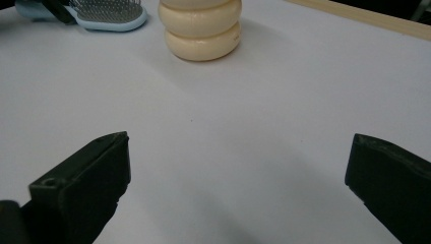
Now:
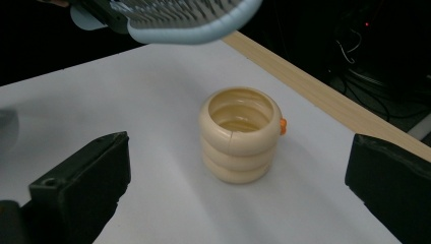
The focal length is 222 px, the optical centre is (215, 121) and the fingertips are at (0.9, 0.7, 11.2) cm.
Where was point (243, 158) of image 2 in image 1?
[208, 10]
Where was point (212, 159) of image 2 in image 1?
[174, 31]
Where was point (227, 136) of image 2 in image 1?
out of view
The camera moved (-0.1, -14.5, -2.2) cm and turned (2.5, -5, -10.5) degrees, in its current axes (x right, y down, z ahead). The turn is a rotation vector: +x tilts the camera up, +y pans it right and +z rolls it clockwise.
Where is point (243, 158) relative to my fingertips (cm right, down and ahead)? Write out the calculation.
In image 1: (208, 10)
Lens distortion: small
With the camera's turn undone = (208, 10) rotated by (-2.5, 5, 10.5) degrees = (246, 24)
Parallax in y = 24 - 158 = -134 px
Pixels from centre = 24 - 121 = -97 px
Depth = (focal length * move down - pixels from centre * move ahead) / parallax = (222 * (-14.5) - (-97) * (-2.2)) / (-134) = (-3219 - 213.4) / (-134) = -3432.4 / (-134) = 25.6 cm
Right of the camera = (x - centre x) * depth / focal length = (243 - 215) * 25.6 / 222 = 3.2 cm
Down from the camera = (y - centre y) * depth / focal length = (158 - 121) * 25.6 / 222 = 4.3 cm
From the fingertips = (right, down, depth) - fingertips = (3.2, 4.3, 25.6) - (0.9, 0.7, 11.2) = (2.3, 3.6, 14.4) cm
If I closed now, would that point be between the fingertips? no
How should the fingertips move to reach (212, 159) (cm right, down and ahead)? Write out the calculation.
In image 1: (174, 31)
Lens distortion: small
With the camera's turn undone = (174, 31) rotated by (-2.5, 5, 10.5) degrees = (210, 39)
Parallax in y = 39 - 159 = -120 px
Pixels from centre = 39 - 121 = -82 px
Depth = (focal length * move down - pixels from centre * move ahead) / parallax = (222 * (-14.5) - (-82) * (-2.2)) / (-120) = (-3219 - 180.4) / (-120) = -3399.4 / (-120) = 28.3 cm
Right of the camera = (x - centre x) * depth / focal length = (212 - 215) * 28.3 / 222 = -0.4 cm
Down from the camera = (y - centre y) * depth / focal length = (159 - 121) * 28.3 / 222 = 4.8 cm
From the fingertips = (right, down, depth) - fingertips = (-0.4, 4.8, 28.3) - (0.9, 0.7, 11.2) = (-1.3, 4.1, 17.1) cm
If I closed now, would that point be between the fingertips? no
